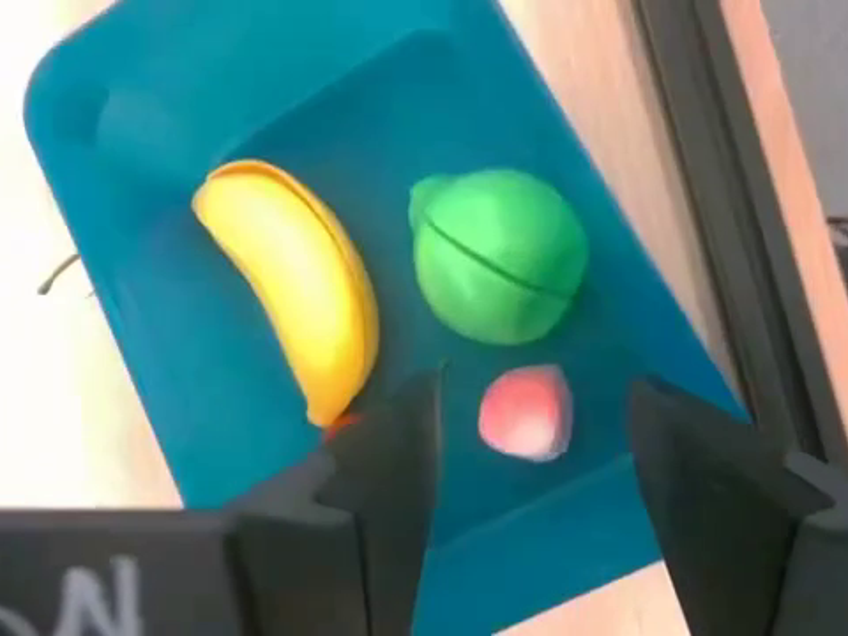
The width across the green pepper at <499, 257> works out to 4.8 cm.
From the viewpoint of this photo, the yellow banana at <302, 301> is 17.4 cm away.
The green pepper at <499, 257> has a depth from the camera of 15.0 cm.
